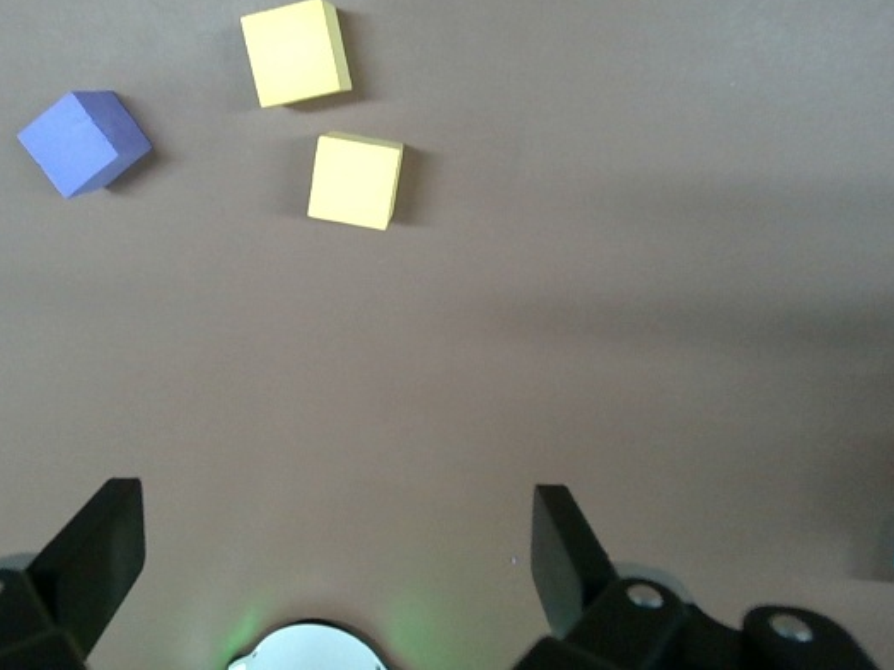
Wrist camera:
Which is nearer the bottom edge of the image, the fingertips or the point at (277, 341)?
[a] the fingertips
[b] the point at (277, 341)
a
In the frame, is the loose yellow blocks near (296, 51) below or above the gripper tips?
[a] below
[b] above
b
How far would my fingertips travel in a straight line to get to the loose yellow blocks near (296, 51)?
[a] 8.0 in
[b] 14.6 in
b
